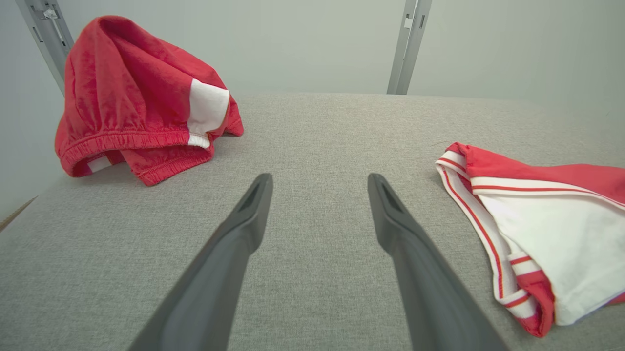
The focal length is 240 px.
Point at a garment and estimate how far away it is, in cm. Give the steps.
Position in the image: (150, 105)
Opposite edges: (143, 181), (162, 40)
Apparent size = sqrt((162 - 143)^2 + (181 - 40)^2) = 142 px
True size: about 14.2 cm
Distance = focal length * true size / apparent size = 240 * 14.2 / 142 = 24.0 cm
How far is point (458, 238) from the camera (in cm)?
21.5
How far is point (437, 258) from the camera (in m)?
0.066
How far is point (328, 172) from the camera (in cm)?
27.0
